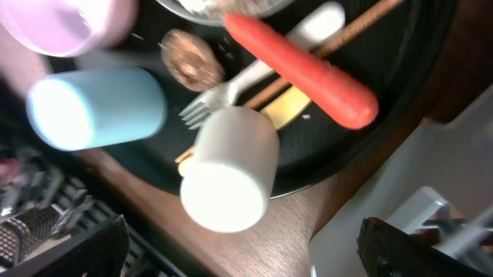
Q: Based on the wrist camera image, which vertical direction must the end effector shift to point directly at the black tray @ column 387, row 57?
Up
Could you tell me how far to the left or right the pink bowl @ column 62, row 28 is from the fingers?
175 mm left
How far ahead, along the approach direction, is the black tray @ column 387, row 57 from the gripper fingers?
About 130 mm
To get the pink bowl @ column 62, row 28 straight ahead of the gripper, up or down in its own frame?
Up
